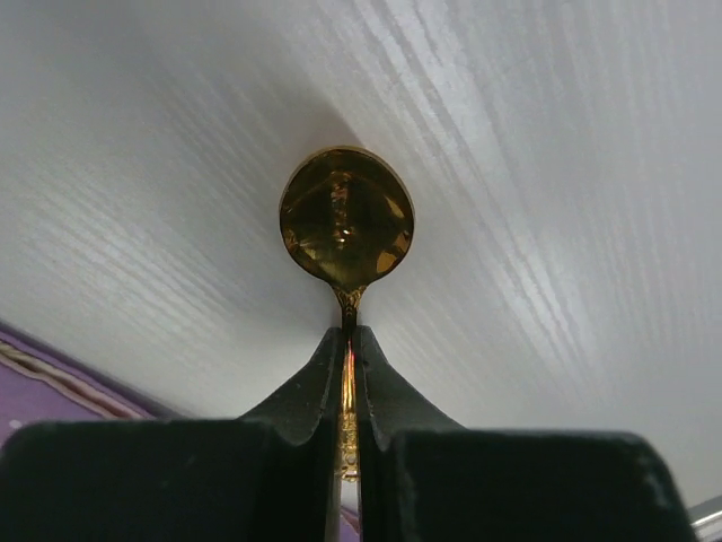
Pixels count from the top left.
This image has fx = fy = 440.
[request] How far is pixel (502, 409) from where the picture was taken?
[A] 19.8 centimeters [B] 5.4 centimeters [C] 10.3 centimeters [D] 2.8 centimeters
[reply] A
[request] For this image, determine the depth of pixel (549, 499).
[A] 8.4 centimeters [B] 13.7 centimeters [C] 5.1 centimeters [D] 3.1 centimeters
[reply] D
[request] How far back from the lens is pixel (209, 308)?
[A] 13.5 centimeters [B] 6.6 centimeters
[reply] A
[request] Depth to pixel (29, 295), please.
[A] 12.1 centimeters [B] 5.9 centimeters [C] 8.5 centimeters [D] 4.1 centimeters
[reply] A
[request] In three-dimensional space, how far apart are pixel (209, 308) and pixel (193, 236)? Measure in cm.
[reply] 2.6 centimeters
